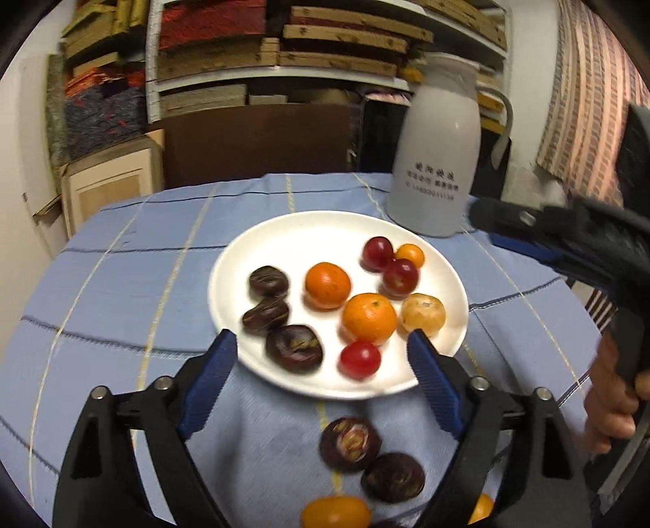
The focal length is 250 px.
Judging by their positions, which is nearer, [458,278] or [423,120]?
[458,278]

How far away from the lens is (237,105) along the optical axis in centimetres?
87.0

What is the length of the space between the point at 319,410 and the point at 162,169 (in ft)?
3.597

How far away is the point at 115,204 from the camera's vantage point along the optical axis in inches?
16.39

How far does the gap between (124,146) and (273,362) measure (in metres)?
1.163

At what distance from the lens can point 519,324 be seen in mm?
235

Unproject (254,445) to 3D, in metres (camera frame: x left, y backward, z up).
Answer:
(0.047, -0.140, -0.126)

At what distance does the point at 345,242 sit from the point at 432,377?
0.253m

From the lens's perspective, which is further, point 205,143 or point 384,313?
point 205,143

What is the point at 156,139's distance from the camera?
0.774 meters

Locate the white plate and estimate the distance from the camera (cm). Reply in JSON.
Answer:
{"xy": [284, 240], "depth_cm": 30.8}

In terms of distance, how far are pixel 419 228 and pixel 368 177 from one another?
229 millimetres

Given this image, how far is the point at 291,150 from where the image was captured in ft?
3.253

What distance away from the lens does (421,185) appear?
33.9cm

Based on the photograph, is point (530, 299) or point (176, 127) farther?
point (176, 127)

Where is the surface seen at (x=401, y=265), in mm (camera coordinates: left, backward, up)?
(-80, -242, 2)

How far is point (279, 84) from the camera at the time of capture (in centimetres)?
88.4

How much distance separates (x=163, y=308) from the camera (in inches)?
8.96

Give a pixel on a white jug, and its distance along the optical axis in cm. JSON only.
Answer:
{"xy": [434, 162], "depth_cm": 31.0}

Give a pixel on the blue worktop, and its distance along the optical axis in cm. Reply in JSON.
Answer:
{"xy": [121, 284], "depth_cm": 24.5}
